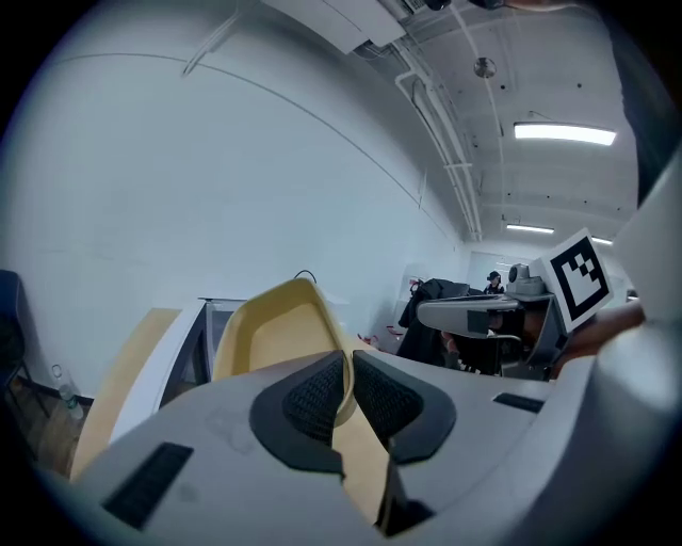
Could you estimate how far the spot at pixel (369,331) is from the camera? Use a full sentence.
The distance between the camera and the spot at pixel (369,331) comes out to 64.6 inches.
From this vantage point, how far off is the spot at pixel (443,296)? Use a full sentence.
From the look of it, the spot at pixel (443,296) is 32.9 inches from the camera.
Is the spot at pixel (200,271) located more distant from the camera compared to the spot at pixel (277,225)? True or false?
False
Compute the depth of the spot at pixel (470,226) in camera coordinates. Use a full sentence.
The image puts the spot at pixel (470,226) at a depth of 131.6 inches.
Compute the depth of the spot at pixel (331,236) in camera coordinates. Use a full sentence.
From the lens, the spot at pixel (331,236) is about 44.2 inches away.
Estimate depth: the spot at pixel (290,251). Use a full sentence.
The spot at pixel (290,251) is at a depth of 37.0 inches.
